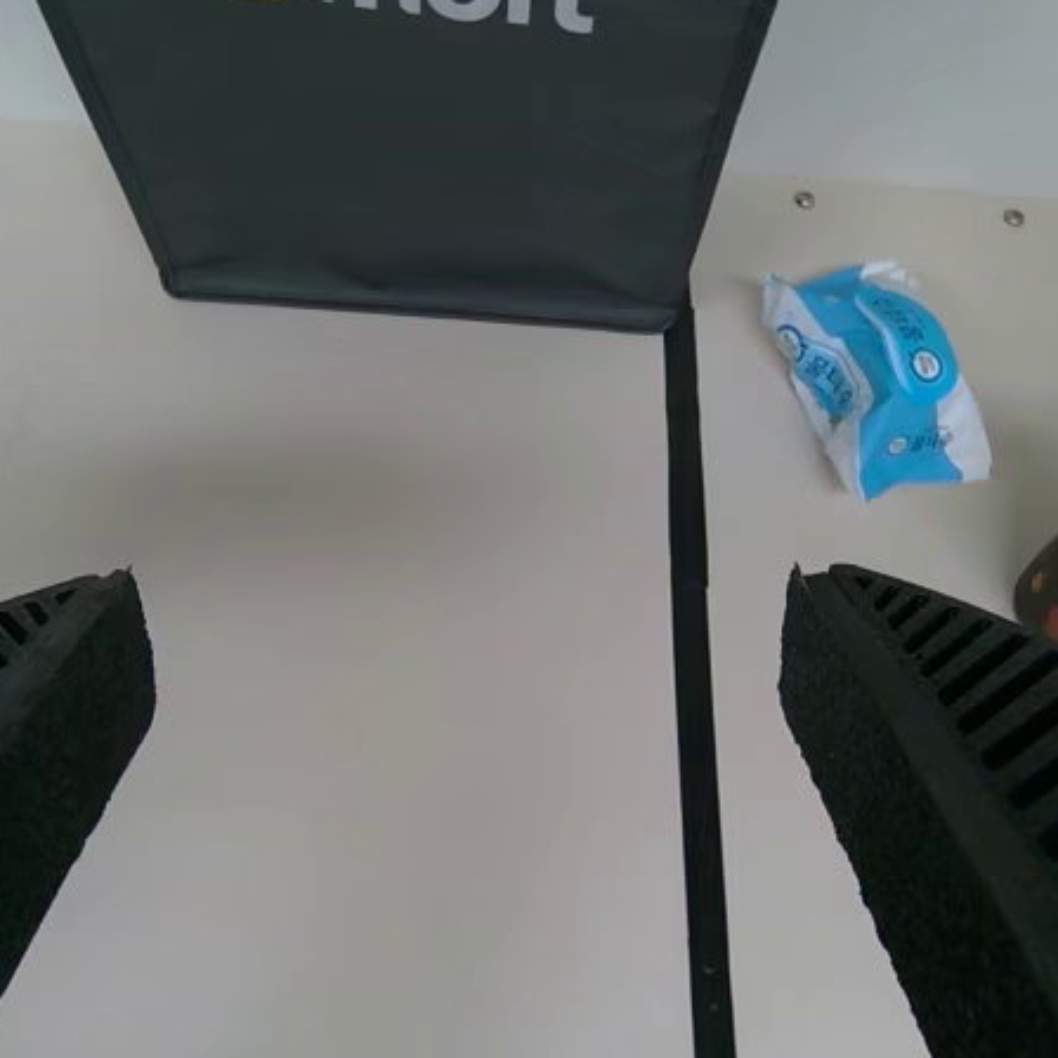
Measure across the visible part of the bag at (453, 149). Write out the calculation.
Actual span ≈ 29.1 cm
Opposite edges: (107, 149), (723, 149)
Apparent span = 723 - 107 = 616 px
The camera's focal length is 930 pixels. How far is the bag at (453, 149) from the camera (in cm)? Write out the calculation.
Depth = focal length · actual span / apparent span = 930 · 29.1 / 616 = 43.9 cm
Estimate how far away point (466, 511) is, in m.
0.480
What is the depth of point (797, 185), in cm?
59.7
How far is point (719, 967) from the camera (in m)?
0.398
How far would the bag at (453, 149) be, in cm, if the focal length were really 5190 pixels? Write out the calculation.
Depth = focal length · actual span / apparent span = 5190 · 29.1 / 616 = 245.2 cm
